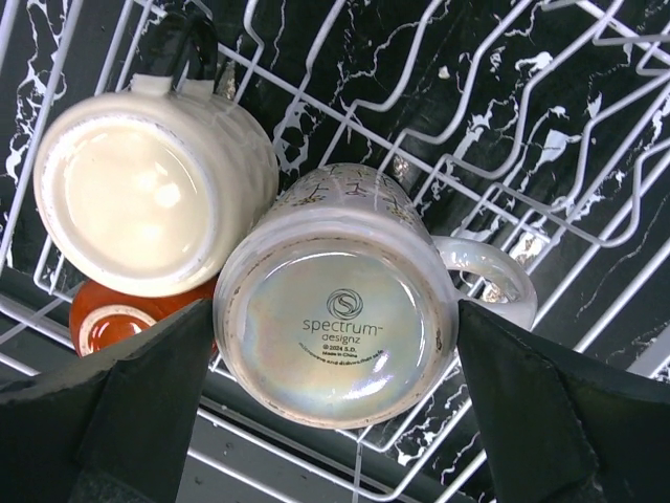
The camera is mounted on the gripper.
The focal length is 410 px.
the speckled mug at x=335, y=325 fingertip range (inches)	0.6
